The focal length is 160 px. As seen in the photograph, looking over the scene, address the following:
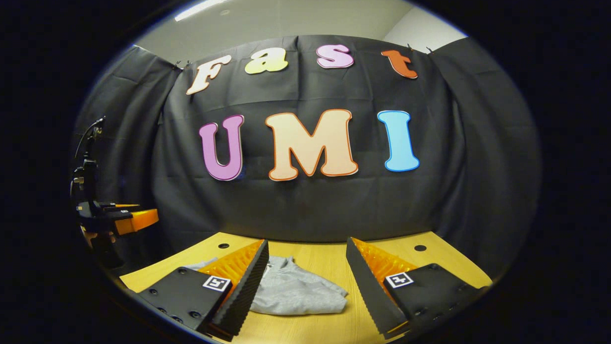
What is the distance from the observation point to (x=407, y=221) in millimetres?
537

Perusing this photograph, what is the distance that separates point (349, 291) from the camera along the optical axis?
322 mm

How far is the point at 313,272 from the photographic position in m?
0.441

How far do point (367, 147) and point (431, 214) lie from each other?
0.452 meters

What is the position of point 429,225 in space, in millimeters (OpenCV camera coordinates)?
(573, 277, 523)

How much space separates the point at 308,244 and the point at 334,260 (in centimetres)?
17.9

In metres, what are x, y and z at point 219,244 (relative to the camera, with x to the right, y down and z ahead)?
(-0.427, 0.403, 0.623)

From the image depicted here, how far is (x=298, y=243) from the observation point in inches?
26.66

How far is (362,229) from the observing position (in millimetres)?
570

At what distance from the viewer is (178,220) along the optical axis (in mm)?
609

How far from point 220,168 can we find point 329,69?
713 mm

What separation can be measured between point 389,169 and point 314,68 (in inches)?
23.84

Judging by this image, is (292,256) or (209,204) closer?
(292,256)

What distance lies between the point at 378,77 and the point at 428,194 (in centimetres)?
65.4

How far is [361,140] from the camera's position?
1.879ft

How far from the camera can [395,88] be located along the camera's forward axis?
1.892 ft

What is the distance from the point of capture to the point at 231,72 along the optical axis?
57.2 cm

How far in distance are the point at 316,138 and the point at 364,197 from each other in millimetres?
310

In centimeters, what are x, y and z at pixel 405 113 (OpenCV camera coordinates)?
(44.2, -29.7, 56.2)

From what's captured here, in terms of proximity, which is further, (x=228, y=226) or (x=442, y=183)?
(x=228, y=226)
